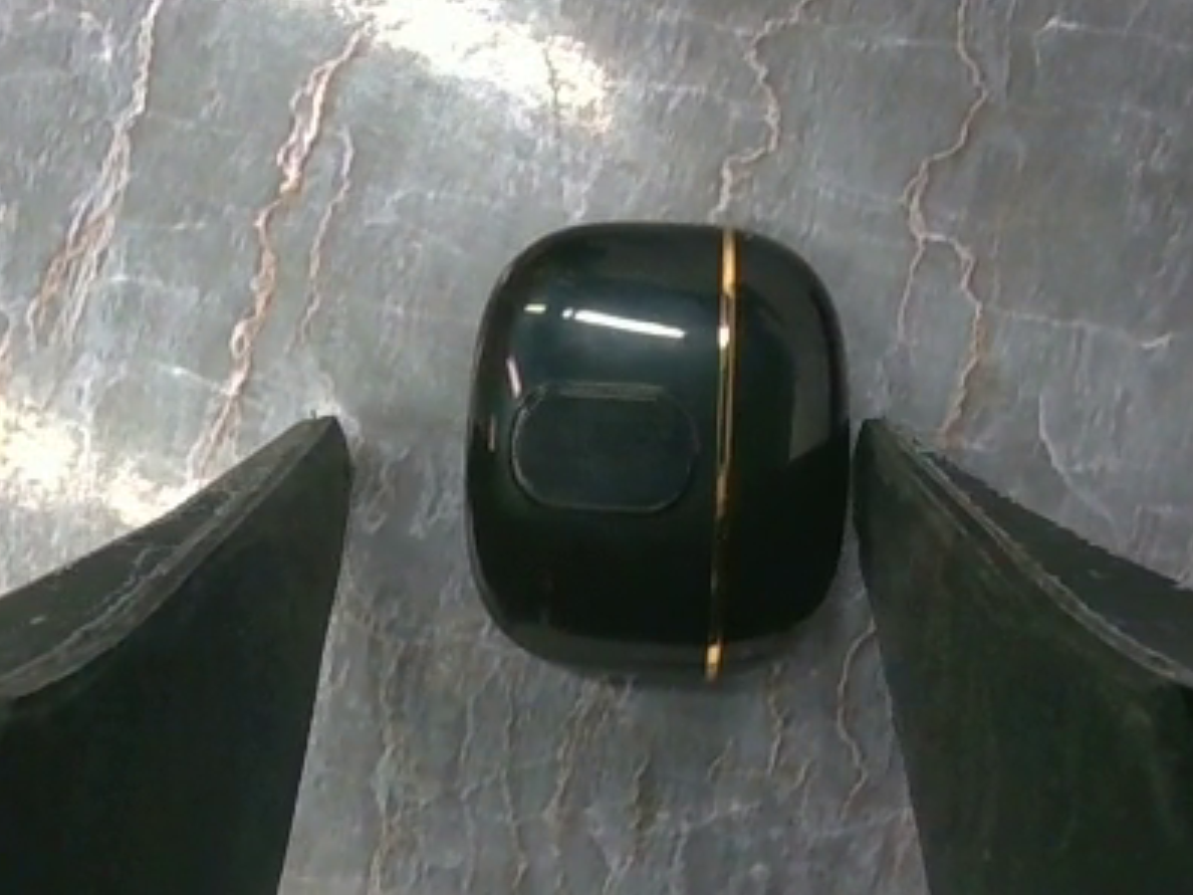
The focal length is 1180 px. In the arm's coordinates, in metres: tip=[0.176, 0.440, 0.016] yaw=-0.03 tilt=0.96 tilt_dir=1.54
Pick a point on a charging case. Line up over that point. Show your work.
Charging case: at (655, 447)
Spot straight below the gripper: (599, 464)
Error right in the picture: about 0.006 m
Error up in the picture: about 0.003 m
Picture right, in the arm's axes = (cos(yaw), sin(yaw)) = (cos(-0.03), sin(-0.03)) = (1.000, -0.030)
Picture up, in the arm's axes = (-sin(yaw), cos(yaw)) = (0.030, 1.000)
Move = error right * picture right + error up * picture up = 0.006 * (1.000, -0.030) + 0.003 * (0.030, 1.000) = (0.006, 0.003) m
Target = tip + move = (0.176, 0.440) + (0.006, 0.003) = (0.182, 0.443) m
Length of the move = sqrt(0.006^2 + 0.003^2) = 0.007 m
Lined up already (within 0.02 m)? 0.007 < 0.02, so yes
